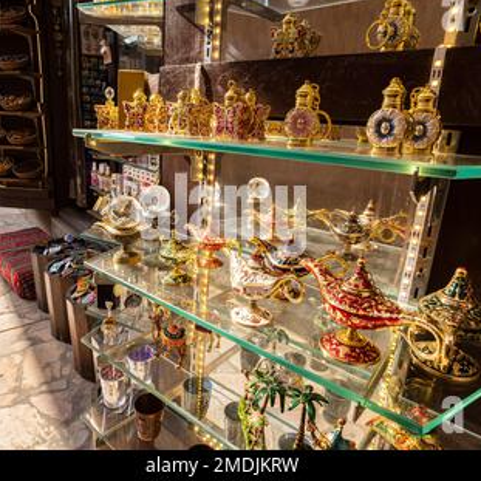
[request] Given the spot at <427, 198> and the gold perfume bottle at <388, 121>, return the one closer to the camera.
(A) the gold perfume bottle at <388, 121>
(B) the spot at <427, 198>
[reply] (A)
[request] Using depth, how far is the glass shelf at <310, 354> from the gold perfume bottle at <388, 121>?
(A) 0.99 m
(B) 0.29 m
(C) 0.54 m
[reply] (B)
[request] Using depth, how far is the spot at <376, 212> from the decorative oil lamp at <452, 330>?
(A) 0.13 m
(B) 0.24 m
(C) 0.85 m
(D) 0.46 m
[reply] (B)
